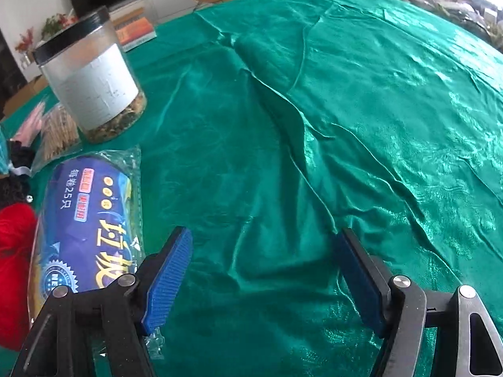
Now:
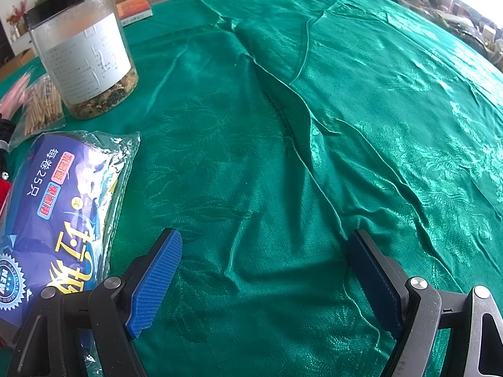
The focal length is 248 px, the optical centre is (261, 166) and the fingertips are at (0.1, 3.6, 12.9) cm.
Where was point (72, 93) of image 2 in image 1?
[86, 120]
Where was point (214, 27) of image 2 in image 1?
[214, 44]
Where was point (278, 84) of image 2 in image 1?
[275, 95]
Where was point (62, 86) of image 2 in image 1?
[76, 114]
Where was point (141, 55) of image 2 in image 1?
[148, 78]
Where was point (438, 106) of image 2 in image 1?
[435, 99]
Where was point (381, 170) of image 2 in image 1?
[374, 170]
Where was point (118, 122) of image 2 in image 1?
[131, 143]
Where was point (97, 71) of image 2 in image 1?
[107, 98]
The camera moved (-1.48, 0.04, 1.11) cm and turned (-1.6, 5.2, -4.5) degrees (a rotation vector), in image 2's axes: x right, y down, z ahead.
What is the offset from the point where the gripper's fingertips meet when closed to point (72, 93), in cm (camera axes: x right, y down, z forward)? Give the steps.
In image 1: (86, 120)
Lens distortion: too large to triangulate
Depth ≈ 15.4 cm
Right of the camera ≈ -15.7 cm
Down from the camera ≈ -6.1 cm
From the fingertips = (right, down, depth) − fingertips = (-15.7, -6.1, 15.4) − (0.1, 3.6, 12.9) = (-15.8, -9.7, 2.5) cm
Between the fingers? no
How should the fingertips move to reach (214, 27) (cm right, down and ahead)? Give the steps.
In image 1: (214, 44)
Lens distortion: too large to triangulate
Depth ≈ 27.2 cm
Right of the camera ≈ -6.0 cm
Down from the camera ≈ -17.5 cm
From the fingertips = (right, down, depth) − fingertips = (-6.0, -17.5, 27.2) − (0.1, 3.6, 12.9) = (-6.1, -21.1, 14.3) cm
Between the fingers? no
